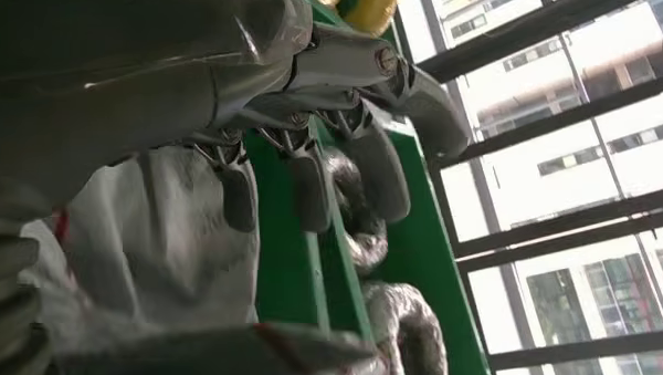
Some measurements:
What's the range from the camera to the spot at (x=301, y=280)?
405 mm.
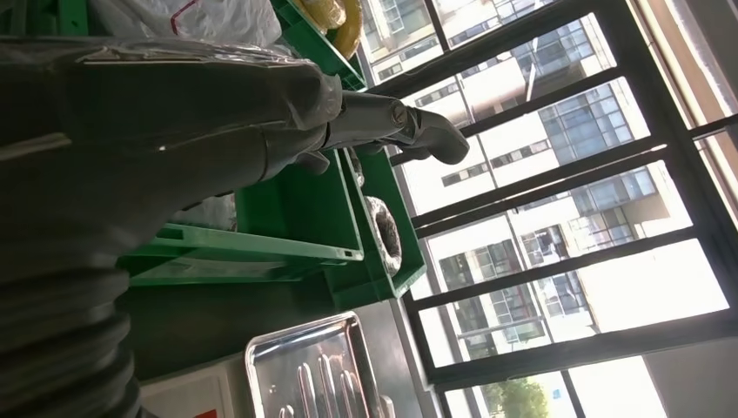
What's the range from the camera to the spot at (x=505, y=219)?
3384 mm.
